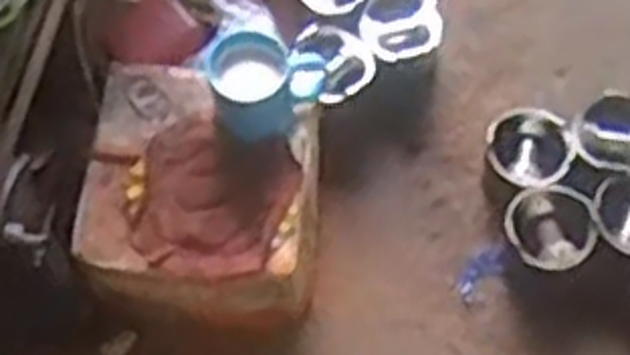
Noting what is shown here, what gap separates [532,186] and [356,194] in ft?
0.628

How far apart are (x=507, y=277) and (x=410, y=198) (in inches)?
5.43

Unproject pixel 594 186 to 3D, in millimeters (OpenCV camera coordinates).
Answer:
(298, 10, 1363)

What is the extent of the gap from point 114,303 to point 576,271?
48.0 cm

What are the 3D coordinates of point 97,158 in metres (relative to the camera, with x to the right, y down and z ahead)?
(-0.218, -0.019, 1.288)

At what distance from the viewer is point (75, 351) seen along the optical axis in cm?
132.1

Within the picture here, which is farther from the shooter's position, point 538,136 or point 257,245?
point 538,136

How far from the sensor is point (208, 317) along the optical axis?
1346 millimetres

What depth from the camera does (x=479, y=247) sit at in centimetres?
141.5

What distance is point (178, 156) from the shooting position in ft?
4.218

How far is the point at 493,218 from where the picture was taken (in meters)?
1.427

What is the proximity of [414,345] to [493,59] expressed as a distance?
37.8cm

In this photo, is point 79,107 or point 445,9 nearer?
point 79,107

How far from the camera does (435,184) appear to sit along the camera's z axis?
1447 millimetres

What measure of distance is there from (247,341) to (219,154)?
0.209 metres

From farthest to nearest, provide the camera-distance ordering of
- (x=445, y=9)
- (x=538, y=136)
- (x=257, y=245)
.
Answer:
(x=445, y=9) → (x=538, y=136) → (x=257, y=245)

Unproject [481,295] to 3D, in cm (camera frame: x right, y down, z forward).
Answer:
(17.9, 12.6, 137.7)

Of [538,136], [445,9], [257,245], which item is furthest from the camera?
[445,9]

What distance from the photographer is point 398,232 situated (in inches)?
55.24

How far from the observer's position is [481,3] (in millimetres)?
1562

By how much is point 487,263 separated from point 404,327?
12.0 centimetres

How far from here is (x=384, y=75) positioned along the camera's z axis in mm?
1440
